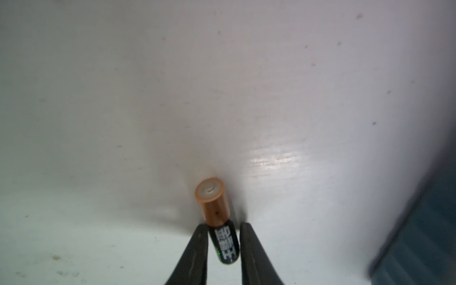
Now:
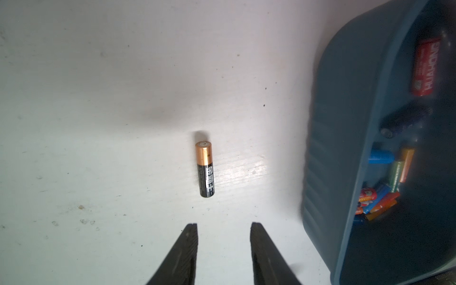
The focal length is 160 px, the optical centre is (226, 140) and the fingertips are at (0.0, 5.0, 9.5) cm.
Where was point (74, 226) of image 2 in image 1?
[50, 278]
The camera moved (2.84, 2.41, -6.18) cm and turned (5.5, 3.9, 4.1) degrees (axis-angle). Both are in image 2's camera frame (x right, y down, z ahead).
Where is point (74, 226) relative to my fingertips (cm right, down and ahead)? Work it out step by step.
Same point in image 1: (50, 278)
Lens distortion: small
With the camera's turn undone = (50, 278) rotated by (-5.5, -3.9, -4.1) degrees = (16, 337)
Disparity in y = 337 - 226 = 111 px
Pixels from centre = 337 - 140 = 197 px
Depth = (focal length * move down - pixels from centre * move ahead) / disparity = (160 * 2.41 - 197 * (-6.18)) / 111 = (385.6 - (-1217.46)) / 111 = 1603.06 / 111 = 14.4 cm
Right of the camera: about -13.7 cm
Down from the camera: about 7.3 cm
Offset = (right, down, depth) - fingertips = (-13.7, 7.3, 14.4) - (0.0, 5.0, 9.5) = (-13.7, 2.3, 4.9) cm
If I closed now, would that point be between the fingertips? no
